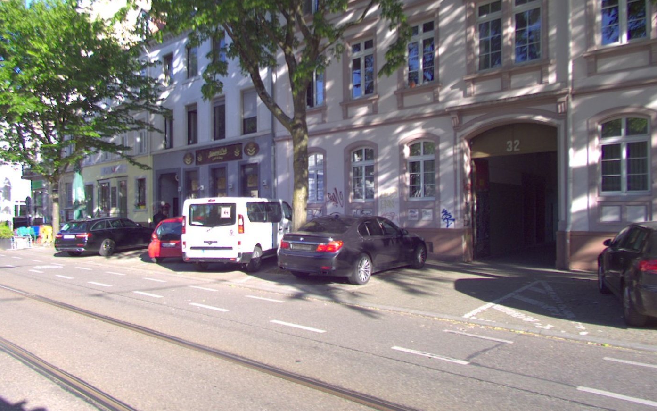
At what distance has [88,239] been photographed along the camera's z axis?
54.8ft

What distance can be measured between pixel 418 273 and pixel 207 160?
12.8 meters

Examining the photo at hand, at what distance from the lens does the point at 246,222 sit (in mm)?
11766

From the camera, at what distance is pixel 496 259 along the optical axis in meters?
15.4

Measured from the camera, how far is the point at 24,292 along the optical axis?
30.0 feet

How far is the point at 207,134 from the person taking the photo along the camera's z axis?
2192cm

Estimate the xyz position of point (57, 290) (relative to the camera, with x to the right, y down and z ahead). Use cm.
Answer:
(-571, 175, 941)

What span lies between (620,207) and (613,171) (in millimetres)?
1079

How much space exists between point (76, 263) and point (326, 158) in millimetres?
9901

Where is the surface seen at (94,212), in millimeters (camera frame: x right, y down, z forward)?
(-15163, 423, 29110)

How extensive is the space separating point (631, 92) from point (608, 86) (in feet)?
1.61

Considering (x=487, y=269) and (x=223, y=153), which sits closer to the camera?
(x=487, y=269)

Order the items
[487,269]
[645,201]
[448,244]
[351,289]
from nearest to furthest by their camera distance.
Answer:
[351,289], [645,201], [487,269], [448,244]

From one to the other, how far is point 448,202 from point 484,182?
1.67 meters

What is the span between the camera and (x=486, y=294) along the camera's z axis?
31.2 feet

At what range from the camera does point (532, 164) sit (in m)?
20.0

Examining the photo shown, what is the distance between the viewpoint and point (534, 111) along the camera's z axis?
13137mm

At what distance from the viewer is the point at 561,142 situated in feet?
41.9

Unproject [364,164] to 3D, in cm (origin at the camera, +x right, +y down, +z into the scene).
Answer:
(121, -138, 1670)

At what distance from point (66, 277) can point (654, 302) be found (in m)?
12.4

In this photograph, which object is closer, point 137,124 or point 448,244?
point 448,244

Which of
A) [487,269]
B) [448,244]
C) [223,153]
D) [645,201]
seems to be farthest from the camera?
[223,153]
